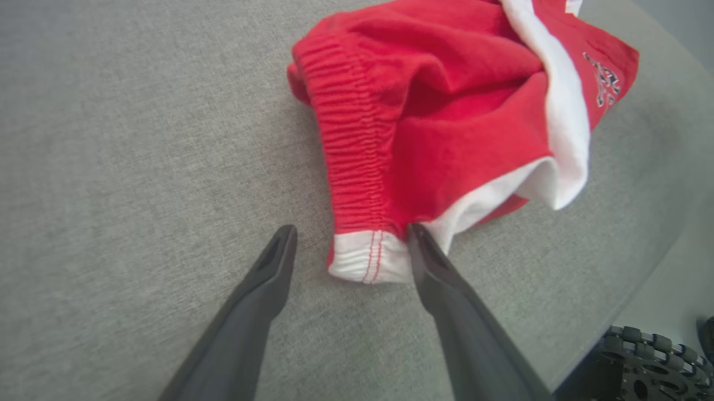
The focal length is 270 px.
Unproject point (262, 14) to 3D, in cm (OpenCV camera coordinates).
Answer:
(-6.0, -12.8, 17.0)

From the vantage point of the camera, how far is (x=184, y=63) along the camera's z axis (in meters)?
0.140

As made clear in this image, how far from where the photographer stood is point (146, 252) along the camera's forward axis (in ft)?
0.336

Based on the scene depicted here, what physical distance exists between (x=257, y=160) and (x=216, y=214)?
3.2 cm

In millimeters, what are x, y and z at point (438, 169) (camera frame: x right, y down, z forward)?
(29, -16, 100)

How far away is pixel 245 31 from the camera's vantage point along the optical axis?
16.0 cm

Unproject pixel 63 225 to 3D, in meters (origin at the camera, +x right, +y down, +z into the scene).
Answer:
(-0.111, 0.004, 0.098)

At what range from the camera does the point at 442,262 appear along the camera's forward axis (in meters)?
0.083

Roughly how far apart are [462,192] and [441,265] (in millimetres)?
30

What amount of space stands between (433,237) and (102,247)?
0.124 metres

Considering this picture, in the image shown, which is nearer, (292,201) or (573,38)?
(292,201)

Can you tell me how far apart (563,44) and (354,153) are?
0.169m

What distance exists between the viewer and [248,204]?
0.120 m

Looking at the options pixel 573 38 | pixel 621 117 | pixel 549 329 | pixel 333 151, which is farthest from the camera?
pixel 621 117

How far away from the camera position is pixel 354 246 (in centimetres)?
10.3

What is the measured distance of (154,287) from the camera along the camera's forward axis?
10.0cm

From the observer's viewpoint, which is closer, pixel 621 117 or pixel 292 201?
pixel 292 201

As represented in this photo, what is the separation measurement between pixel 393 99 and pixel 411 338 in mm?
101

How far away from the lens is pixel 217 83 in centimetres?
13.9

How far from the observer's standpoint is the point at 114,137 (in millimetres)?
115

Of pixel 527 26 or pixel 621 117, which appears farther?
pixel 621 117

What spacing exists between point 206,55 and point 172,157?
0.067 m

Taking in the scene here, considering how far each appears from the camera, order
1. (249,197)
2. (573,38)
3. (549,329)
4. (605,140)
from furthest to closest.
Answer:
(605,140) → (573,38) → (549,329) → (249,197)
